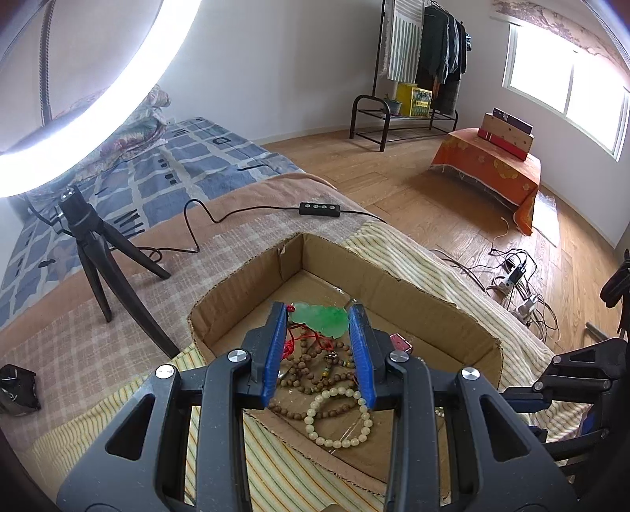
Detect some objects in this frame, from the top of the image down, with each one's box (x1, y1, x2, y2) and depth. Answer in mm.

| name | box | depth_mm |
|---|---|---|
| yellow box | [396, 83, 432, 118] | 1631 |
| blue patterned quilt | [0, 118, 302, 328] | 641 |
| orange tablecloth | [432, 128, 541, 236] | 988 |
| black inline remote control | [299, 202, 341, 217] | 407 |
| open cardboard box | [189, 234, 502, 495] | 301 |
| brown wooden bead necklace | [268, 336, 358, 420] | 205 |
| white bead bracelet | [304, 386, 373, 449] | 184 |

